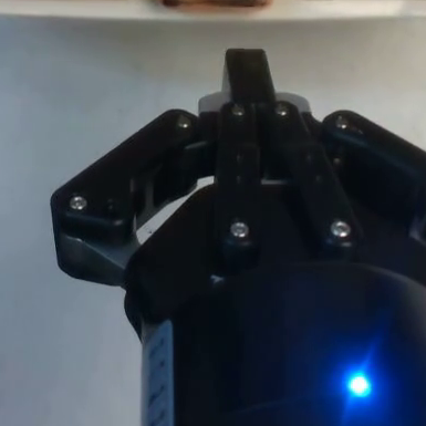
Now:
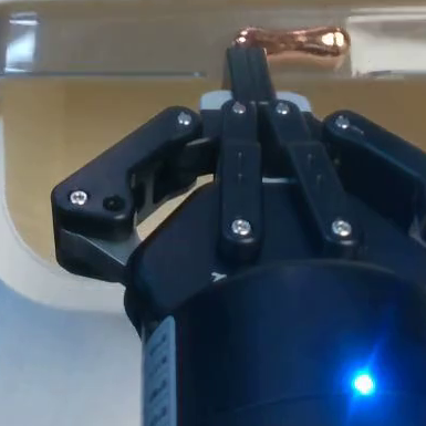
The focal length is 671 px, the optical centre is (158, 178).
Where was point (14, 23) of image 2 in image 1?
out of view
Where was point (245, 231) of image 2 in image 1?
moved
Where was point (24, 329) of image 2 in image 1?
out of view
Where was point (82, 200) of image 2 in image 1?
moved
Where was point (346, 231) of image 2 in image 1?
moved
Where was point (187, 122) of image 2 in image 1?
moved
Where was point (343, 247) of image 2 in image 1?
moved
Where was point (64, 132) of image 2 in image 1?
out of view
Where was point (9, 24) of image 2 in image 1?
out of view
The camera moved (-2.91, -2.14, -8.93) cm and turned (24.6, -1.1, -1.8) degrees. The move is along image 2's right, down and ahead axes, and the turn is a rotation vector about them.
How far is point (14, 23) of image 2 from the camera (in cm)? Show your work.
Match in image 1: out of view, so can't triangulate
Depth by eye ≈ 27.7 cm
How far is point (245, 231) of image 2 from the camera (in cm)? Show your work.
Match in image 1: it moved, so can't triangulate
Depth by eye ≈ 14.4 cm
